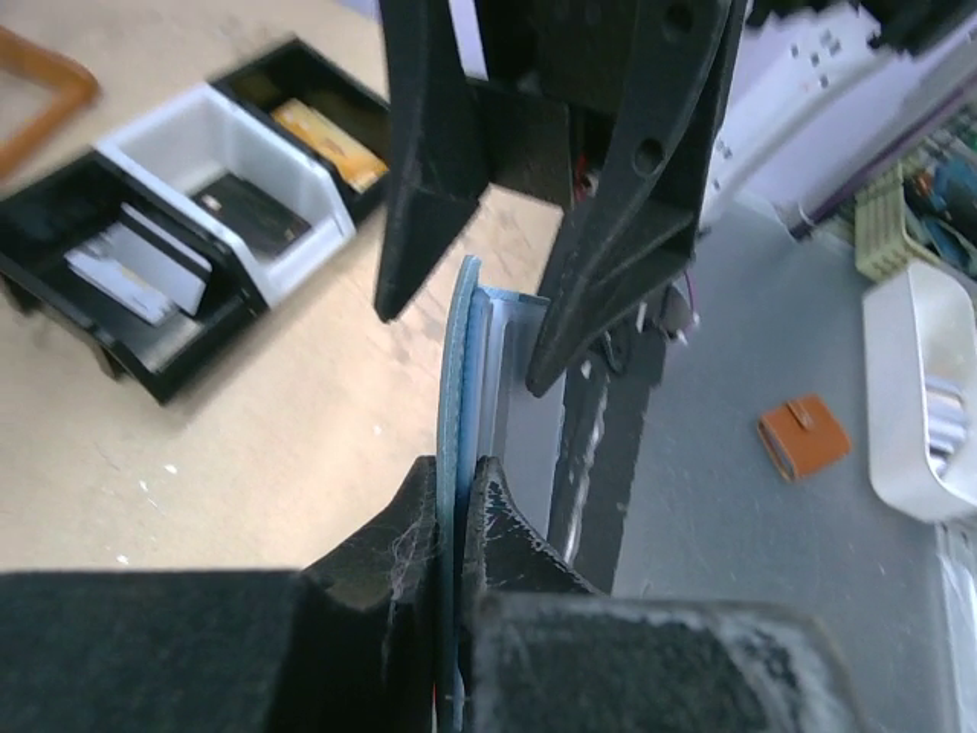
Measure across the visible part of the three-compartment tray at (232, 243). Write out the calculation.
True size: about 19.4 cm
Edges: (128, 123), (281, 299)
Size in the image = sqrt((281 - 128)^2 + (299 - 123)^2) = 233 px
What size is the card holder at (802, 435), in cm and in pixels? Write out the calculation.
True size: about 8.1 cm
Edges: (786, 402), (820, 469)
Size in the image = sqrt((820 - 786)^2 + (469 - 402)^2) = 75 px
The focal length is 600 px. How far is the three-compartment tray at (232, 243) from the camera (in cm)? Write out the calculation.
Distance from the camera = focal length * true size / size in the image = 600 * 19.4 / 233 = 50.0 cm
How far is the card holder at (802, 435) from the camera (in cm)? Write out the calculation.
Distance from the camera = focal length * true size / size in the image = 600 * 8.1 / 75 = 64.8 cm
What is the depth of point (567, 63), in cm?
18.2
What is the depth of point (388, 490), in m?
0.509
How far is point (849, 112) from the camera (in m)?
0.743
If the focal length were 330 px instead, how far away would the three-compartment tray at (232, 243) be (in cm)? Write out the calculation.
Distance from the camera = focal length * true size / size in the image = 330 * 19.4 / 233 = 27.5 cm
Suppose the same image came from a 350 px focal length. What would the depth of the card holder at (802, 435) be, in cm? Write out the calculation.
Distance from the camera = focal length * true size / size in the image = 350 * 8.1 / 75 = 37.8 cm
